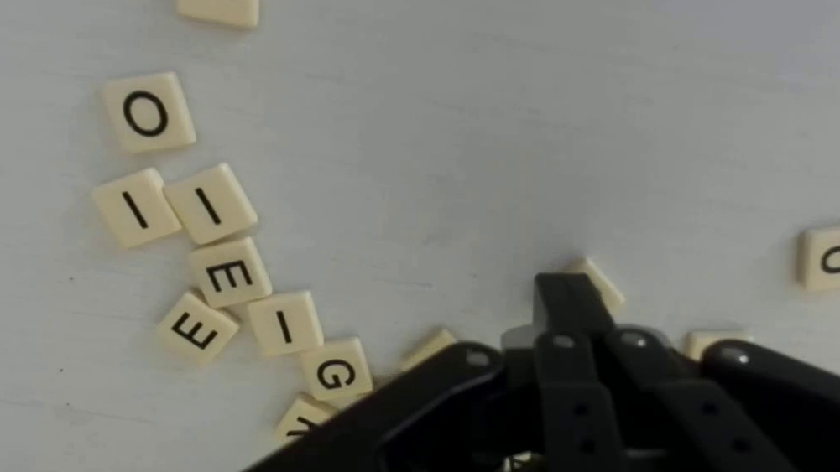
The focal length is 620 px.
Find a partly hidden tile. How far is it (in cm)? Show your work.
Position in the image: (129, 199)
Endpoints: (123, 178), (148, 241)
Size in pixels = √((148 − 123)² + (241 − 178)²) = 68 px
Actual size ≈ 1.8 cm
Depth = focal length × actual size / size in pixels = 620 × 1.8 / 68 = 16.4 cm
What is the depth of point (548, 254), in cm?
17.7
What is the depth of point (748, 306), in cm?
18.6
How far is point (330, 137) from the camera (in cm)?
16.1
